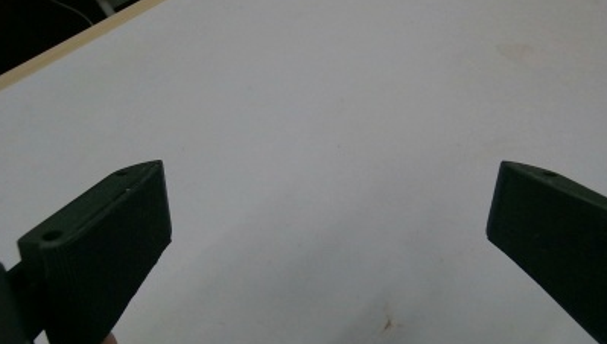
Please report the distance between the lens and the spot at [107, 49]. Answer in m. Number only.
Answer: 0.332
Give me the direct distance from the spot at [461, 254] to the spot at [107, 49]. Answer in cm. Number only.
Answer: 36.6
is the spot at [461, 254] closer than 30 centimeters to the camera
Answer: Yes
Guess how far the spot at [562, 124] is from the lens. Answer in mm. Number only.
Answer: 181
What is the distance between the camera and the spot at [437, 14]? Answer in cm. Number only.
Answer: 26.4
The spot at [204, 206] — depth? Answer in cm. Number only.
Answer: 19.8
